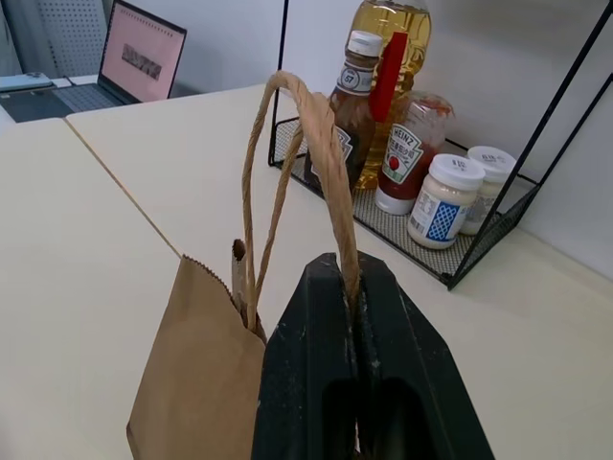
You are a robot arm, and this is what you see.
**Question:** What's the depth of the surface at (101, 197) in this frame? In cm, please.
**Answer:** ~43.2 cm.

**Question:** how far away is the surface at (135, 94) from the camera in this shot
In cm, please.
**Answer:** ~93.7 cm.

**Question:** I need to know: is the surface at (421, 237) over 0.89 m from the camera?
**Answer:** Nope.

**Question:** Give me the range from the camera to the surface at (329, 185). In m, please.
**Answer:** ~0.074 m.

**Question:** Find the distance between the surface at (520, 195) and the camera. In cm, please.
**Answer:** ~49.6 cm.

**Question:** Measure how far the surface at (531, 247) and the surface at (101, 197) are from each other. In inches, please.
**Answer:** ~21.3 in.

